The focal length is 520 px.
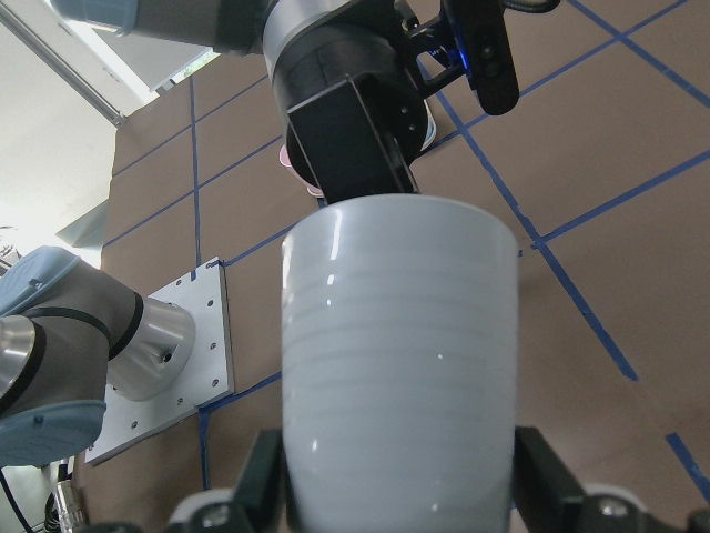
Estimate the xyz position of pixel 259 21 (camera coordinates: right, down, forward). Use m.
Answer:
(-0.060, -0.150, 0.317)

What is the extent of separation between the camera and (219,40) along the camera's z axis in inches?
12.73

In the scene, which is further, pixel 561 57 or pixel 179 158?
pixel 179 158

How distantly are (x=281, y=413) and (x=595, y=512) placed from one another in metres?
0.563

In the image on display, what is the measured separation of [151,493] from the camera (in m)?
0.663

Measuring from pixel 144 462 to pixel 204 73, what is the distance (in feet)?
3.142

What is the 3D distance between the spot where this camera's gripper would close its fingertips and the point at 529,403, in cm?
38.3

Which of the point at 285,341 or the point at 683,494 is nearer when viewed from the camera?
the point at 285,341

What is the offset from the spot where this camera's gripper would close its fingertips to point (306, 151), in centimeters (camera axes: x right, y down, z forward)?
(-3.1, -10.1, 3.7)

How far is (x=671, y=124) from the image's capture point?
1.934 ft

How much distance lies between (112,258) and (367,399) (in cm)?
102.4

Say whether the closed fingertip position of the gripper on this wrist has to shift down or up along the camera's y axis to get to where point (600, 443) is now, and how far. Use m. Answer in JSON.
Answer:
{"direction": "down", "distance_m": 0.099}

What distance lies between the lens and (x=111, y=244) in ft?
3.452

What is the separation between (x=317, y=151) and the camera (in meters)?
0.196

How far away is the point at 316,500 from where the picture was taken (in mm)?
126

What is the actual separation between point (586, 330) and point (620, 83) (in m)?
0.346

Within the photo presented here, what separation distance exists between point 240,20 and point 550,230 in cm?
41.8

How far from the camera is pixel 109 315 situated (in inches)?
25.16

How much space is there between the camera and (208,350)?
73.6cm

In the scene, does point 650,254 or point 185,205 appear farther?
point 185,205

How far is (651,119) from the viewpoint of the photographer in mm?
606

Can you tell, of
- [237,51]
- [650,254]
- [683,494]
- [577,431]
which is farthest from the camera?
[650,254]

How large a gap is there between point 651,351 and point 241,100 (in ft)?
3.080

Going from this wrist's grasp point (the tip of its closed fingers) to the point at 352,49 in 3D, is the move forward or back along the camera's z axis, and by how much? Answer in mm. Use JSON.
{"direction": "forward", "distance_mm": 91}

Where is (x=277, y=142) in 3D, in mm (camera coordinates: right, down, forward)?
(-148, -230, 960)

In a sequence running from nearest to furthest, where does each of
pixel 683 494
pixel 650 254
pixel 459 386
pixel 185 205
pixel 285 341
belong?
pixel 459 386, pixel 285 341, pixel 683 494, pixel 650 254, pixel 185 205

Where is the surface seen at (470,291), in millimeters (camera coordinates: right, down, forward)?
(30, 7, 138)
